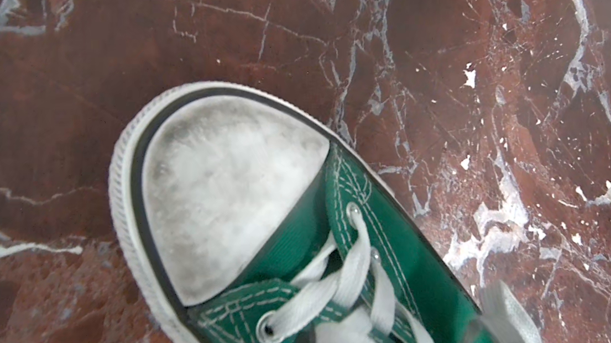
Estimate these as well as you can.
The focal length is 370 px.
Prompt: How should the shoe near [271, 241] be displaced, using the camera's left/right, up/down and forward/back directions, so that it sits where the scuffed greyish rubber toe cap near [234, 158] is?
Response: left: 0.5 in / up: 1.0 in / forward: 0.1 in

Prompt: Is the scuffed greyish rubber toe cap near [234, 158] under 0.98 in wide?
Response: nope

